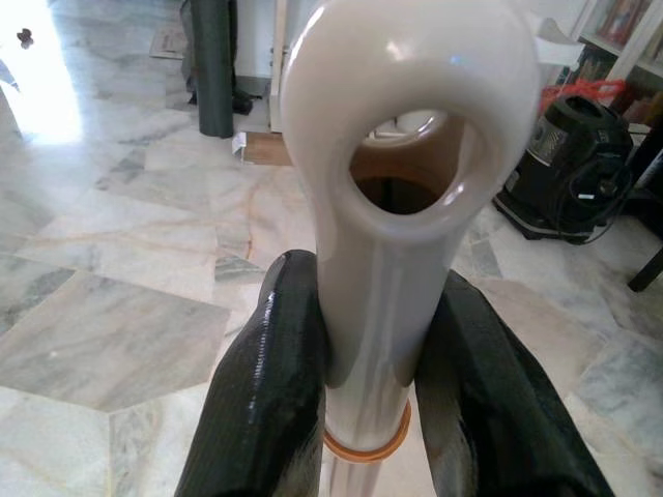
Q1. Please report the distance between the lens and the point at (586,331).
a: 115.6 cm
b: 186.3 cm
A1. a

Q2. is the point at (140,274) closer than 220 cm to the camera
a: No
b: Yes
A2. b

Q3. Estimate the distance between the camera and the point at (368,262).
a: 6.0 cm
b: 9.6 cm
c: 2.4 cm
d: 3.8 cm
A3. a

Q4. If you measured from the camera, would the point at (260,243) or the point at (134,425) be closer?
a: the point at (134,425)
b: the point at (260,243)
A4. a

